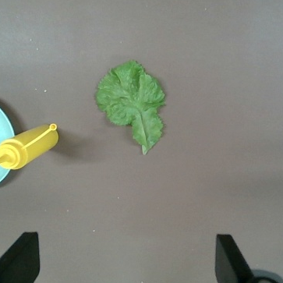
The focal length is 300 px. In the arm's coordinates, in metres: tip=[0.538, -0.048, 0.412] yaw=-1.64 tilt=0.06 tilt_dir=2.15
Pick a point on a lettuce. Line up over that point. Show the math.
Lettuce: at (131, 101)
Going straight down, the gripper lands at: (152, 130)
Gap right in the image ≈ -0.038 m
Gap up in the image ≈ 0.054 m
Image right, in the arm's axes = (cos(yaw), sin(yaw)) = (cos(-1.64), sin(-1.64)) = (-0.069, -0.998)
Image up, in the arm's axes = (-sin(yaw), cos(yaw)) = (0.998, -0.069)
Move = gap right * image right + gap up * image up = -0.038 * (-0.069, -0.998) + 0.054 * (0.998, -0.069) = (0.057, 0.034) m
Goal = tip + move = (0.538, -0.048) + (0.057, 0.034) = (0.595, -0.014) m
Length of the move = sqrt(0.057^2 + 0.034^2) = 0.066 m
Lined up to begin with (within 0.02 m)? 0.066 >= 0.02, so no
